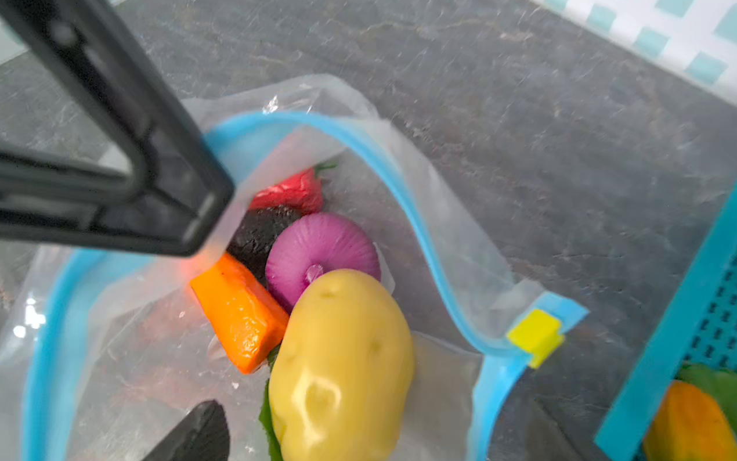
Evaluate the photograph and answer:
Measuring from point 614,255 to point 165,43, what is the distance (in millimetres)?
528

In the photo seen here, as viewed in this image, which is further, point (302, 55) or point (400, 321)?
point (302, 55)

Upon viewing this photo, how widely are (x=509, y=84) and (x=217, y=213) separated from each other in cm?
39.4

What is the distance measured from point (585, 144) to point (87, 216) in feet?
1.27

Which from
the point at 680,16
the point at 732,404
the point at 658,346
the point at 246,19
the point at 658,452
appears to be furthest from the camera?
the point at 246,19

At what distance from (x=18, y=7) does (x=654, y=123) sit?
446 mm

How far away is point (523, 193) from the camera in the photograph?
0.34m

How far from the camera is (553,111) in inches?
14.70

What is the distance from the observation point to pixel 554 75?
1.293 feet

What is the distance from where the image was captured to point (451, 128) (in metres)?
0.37

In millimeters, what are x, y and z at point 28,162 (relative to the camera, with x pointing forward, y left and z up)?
(63, 55, 10)

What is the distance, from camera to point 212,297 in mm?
232

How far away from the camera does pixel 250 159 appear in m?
0.07

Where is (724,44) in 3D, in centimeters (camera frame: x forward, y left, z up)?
(37.2, -35.7, 17.5)

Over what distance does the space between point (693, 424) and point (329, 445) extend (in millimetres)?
197

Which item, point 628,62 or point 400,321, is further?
point 628,62

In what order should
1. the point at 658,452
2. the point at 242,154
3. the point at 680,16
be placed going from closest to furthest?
1. the point at 242,154
2. the point at 658,452
3. the point at 680,16

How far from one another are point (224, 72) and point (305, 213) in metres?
0.23

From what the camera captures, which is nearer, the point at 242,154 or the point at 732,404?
the point at 242,154

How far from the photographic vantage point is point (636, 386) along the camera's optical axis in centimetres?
16.9

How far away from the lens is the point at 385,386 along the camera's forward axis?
18.0 centimetres

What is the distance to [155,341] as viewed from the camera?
305 mm

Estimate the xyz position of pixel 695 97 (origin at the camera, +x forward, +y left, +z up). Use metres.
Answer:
(0.365, -0.319, 0.121)
